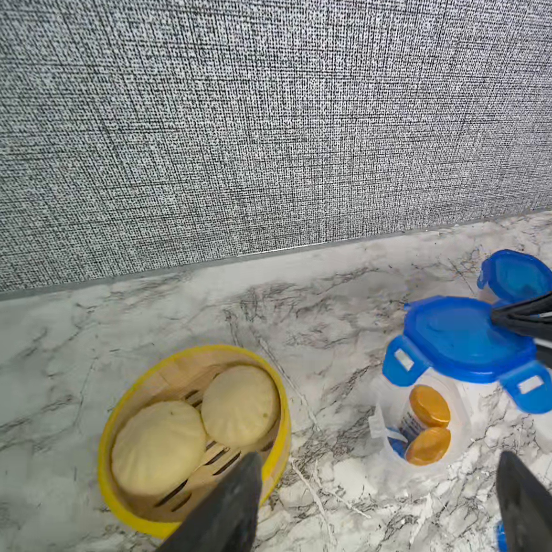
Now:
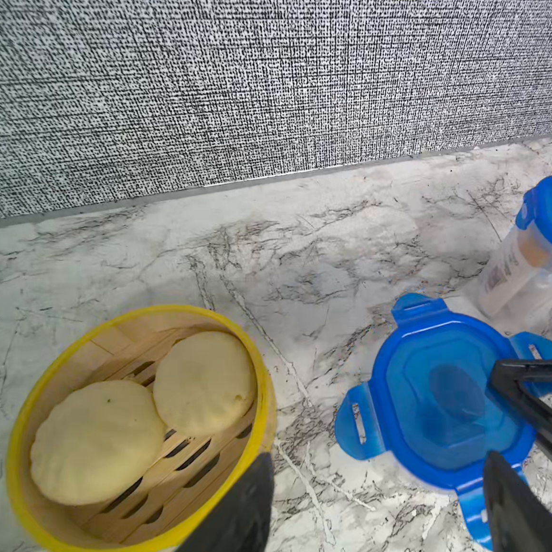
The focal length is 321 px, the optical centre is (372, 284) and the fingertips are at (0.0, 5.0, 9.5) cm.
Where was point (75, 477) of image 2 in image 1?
[143, 472]
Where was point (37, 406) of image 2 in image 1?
[117, 418]
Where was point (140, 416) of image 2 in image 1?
[192, 427]
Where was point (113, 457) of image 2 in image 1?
[171, 459]
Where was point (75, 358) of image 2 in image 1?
[145, 384]
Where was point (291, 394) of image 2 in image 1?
[303, 421]
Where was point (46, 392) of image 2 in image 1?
[124, 408]
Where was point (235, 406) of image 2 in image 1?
[262, 422]
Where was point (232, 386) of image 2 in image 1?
[261, 406]
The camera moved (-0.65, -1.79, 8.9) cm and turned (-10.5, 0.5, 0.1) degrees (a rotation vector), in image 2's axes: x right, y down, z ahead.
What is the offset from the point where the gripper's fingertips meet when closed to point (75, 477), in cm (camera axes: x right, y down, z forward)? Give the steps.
In image 1: (143, 472)
Lens distortion: small
Without the rotation = (143, 472) rotated by (10.5, -0.5, -0.1) degrees = (158, 401)
Disparity in x = 158 - 75 = 83 px
Pixels from centre = 158 - 372 = -214 px
Depth = (focal length * move right - pixels from centre * move ahead) / disparity = (321 * (-0.65) - (-214) * 8.9) / 83 = (-208.65 - (-1904.6)) / 83 = 1695.95 / 83 = 20.4 cm
Right of the camera ~ -19.0 cm
Down from the camera ~ 11.5 cm
Offset = (right, down, depth) - fingertips = (-19.0, 11.5, 20.4) - (0.0, 5.0, 9.5) = (-19.0, 6.5, 10.9) cm
Between the fingers? no
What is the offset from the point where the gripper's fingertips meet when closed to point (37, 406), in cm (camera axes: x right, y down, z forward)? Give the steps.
In image 1: (117, 418)
Lens distortion: small
Without the rotation = (117, 418) rotated by (10.5, -0.5, -0.1) degrees = (127, 354)
Disparity in x = 127 - 37 = 90 px
Pixels from centre = 127 - 372 = -245 px
Depth = (focal length * move right - pixels from centre * move ahead) / disparity = (321 * (-0.65) - (-245) * 8.9) / 90 = (-208.65 - (-2180.5)) / 90 = 1971.85 / 90 = 21.9 cm
Right of the camera ~ -23.0 cm
Down from the camera ~ 7.8 cm
Offset = (right, down, depth) - fingertips = (-23.0, 7.8, 21.9) - (0.0, 5.0, 9.5) = (-23.0, 2.8, 12.4) cm
Between the fingers? no
